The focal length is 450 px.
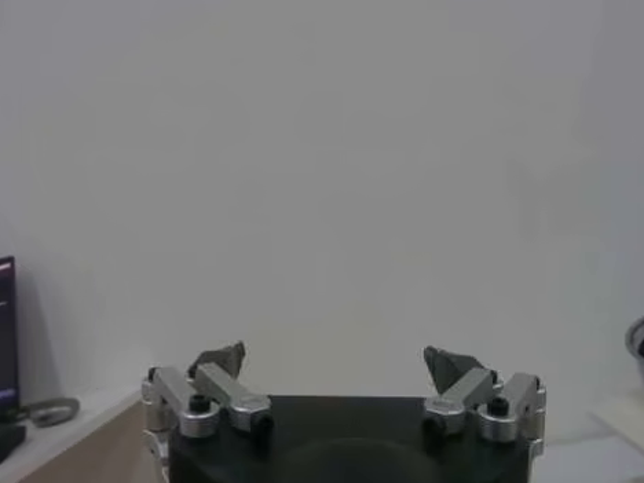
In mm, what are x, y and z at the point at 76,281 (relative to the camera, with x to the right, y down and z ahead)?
(-410, 66, 747)

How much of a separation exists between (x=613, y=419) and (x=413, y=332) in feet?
1.24

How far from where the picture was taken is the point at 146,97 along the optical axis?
71.7 cm

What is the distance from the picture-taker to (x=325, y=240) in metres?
0.68

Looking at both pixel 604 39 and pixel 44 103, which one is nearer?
pixel 604 39

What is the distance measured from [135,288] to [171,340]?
0.10m

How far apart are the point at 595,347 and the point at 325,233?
40.9 cm

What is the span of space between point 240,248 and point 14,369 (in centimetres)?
41.8

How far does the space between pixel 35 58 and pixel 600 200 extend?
2.965ft

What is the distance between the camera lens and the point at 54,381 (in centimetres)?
75.7

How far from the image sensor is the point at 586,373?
24.68 inches

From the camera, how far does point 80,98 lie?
73.5 centimetres

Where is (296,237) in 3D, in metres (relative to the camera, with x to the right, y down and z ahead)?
(-0.039, -0.006, 0.685)

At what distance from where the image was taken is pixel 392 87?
2.152ft

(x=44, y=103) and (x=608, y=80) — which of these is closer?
(x=608, y=80)

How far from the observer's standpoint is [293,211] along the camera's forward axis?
685 mm

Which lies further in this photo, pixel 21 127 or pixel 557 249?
pixel 21 127

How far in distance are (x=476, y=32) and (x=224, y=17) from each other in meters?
0.38

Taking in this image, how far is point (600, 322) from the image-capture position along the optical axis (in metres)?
0.62

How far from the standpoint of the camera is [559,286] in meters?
0.63

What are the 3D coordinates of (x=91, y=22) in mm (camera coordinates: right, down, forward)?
(-375, -355, 728)
